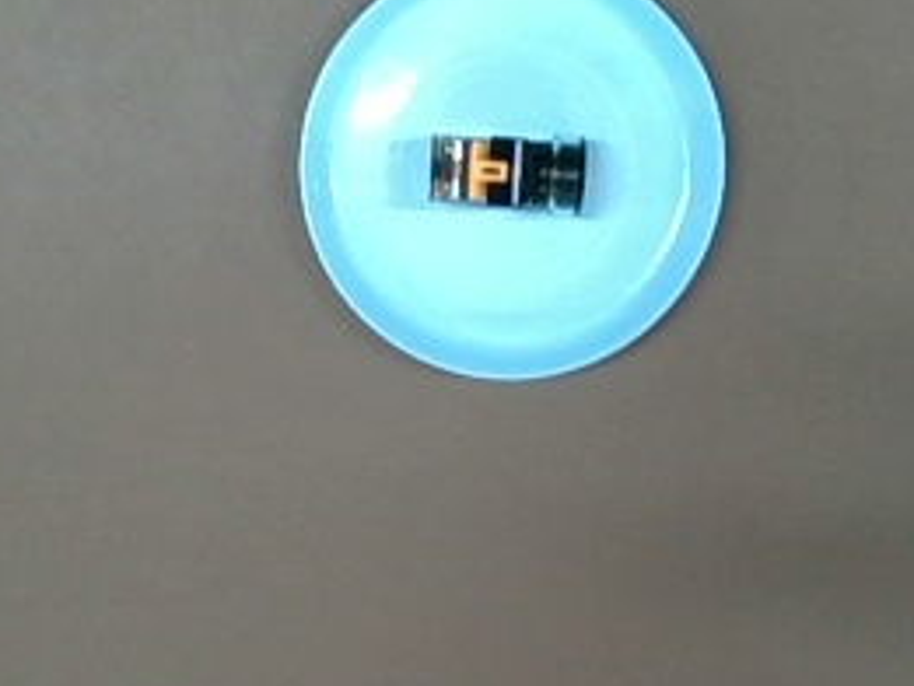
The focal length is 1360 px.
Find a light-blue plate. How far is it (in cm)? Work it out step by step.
Position in the image: (537, 43)
Opposite edges: (302, 166), (723, 166)
Size in the image = 723 - 302 = 421 px
True size ~ 18.5 cm
Distance from the camera = focal length * true size / size in the image = 1360 * 18.5 / 421 = 59.8 cm
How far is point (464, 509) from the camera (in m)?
0.640
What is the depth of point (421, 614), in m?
0.650
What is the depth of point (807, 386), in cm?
61.7
